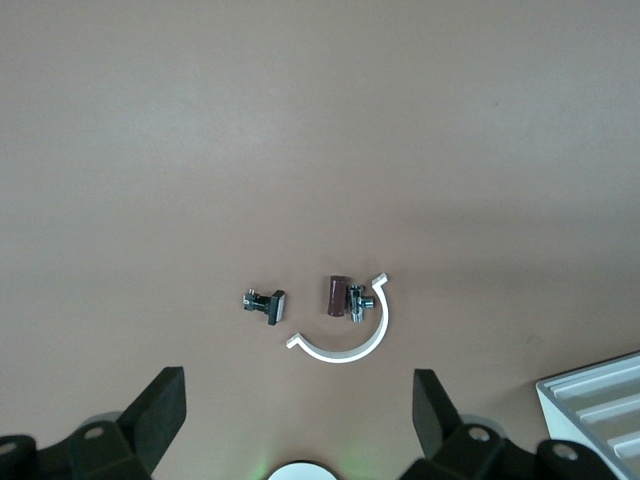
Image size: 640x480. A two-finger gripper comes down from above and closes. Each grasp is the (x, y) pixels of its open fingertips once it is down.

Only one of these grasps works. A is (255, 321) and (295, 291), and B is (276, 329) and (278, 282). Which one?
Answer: B

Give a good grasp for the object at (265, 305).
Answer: [[261, 325], [281, 281]]

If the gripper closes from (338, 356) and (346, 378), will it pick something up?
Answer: No

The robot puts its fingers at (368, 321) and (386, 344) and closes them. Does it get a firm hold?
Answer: Yes

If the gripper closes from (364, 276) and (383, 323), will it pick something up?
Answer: No

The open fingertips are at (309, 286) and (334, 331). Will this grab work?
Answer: No

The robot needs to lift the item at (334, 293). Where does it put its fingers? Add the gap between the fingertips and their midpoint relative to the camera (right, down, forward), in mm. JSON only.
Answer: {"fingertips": [[324, 283], [370, 312]], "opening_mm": 90, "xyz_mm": [40, 88, 634]}

